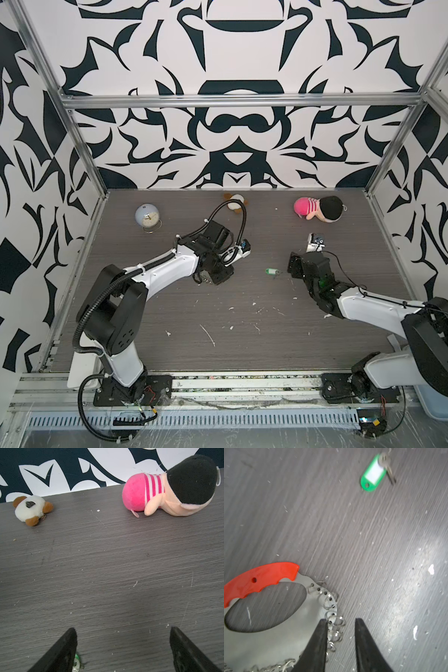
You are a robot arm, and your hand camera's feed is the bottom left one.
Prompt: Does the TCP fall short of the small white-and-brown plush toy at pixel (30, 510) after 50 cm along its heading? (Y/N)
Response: N

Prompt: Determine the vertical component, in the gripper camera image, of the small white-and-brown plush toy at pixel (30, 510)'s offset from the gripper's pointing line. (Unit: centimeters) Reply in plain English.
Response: Approximately 5.5 cm up.

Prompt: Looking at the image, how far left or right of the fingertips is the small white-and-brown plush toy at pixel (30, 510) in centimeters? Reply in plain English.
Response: 22.1 cm to the left, approximately.

